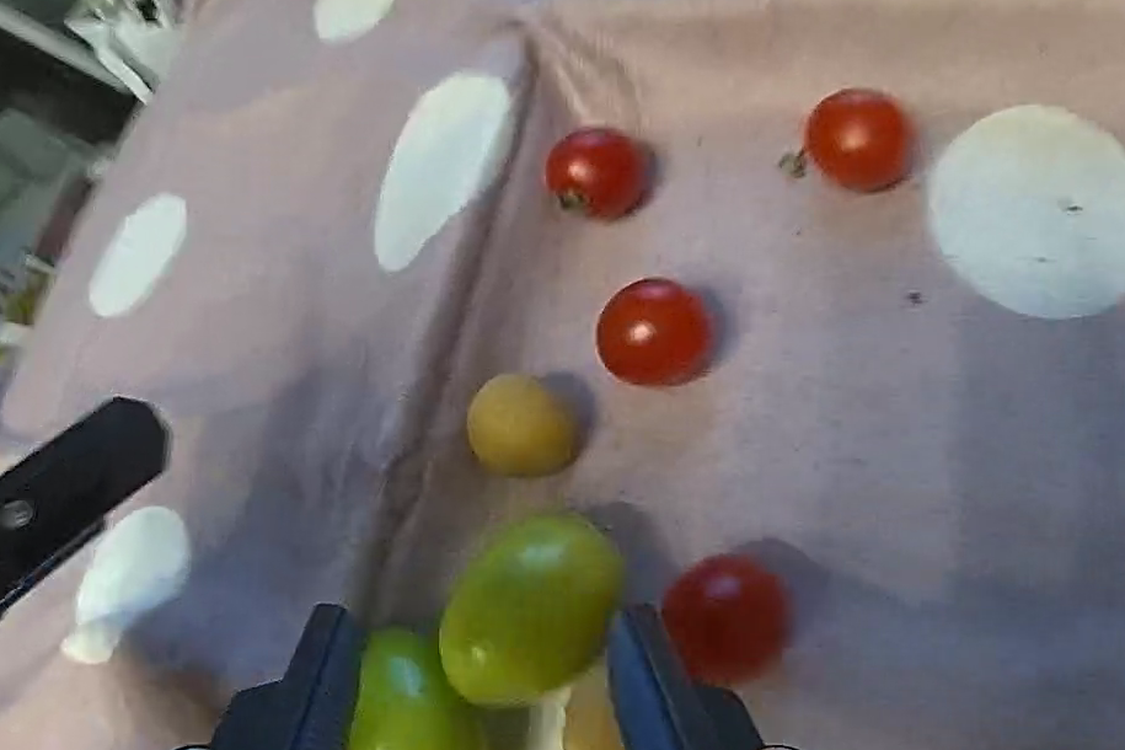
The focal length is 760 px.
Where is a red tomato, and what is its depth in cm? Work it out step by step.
Pixel: (654, 332)
Edges: (596, 331), (712, 331)
Apparent span = 712 - 596 = 116 px
Actual span ≈ 2.7 cm
Distance from the camera = focal length * actual span / apparent span = 760 * 2.7 / 116 = 17.7 cm
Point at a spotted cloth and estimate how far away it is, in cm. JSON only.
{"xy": [1085, 432], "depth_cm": 12.8}
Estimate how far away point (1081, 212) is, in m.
0.145
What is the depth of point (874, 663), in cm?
13.6
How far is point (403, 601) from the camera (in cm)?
18.0
